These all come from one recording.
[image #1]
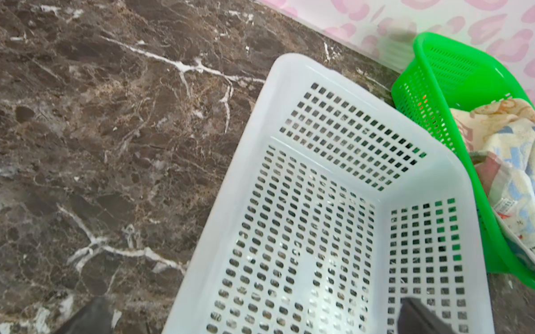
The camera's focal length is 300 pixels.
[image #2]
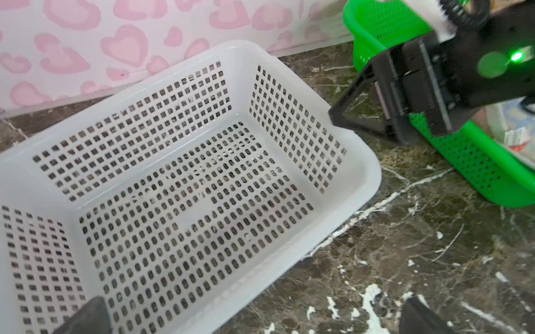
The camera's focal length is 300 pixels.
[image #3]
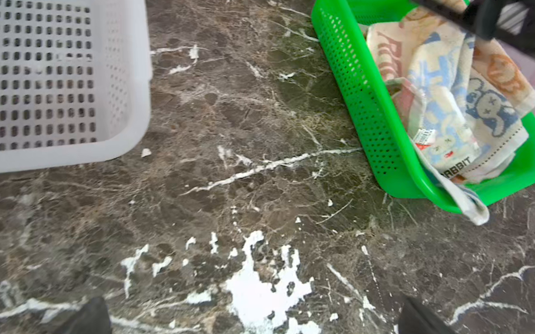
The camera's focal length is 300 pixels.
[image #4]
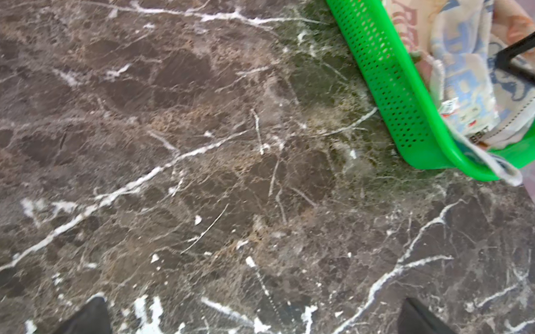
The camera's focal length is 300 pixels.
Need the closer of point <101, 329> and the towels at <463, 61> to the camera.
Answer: Point <101, 329>
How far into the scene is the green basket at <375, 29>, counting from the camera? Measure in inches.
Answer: 14.8 inches
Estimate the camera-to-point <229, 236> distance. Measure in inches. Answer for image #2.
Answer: 15.0 inches
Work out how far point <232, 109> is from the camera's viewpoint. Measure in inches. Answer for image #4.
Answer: 14.0 inches
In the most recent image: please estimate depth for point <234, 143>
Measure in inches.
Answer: 13.6 inches
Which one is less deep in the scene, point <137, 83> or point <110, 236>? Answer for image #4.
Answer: Point <110, 236>
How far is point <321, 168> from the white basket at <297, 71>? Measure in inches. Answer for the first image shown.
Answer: 5.6 inches
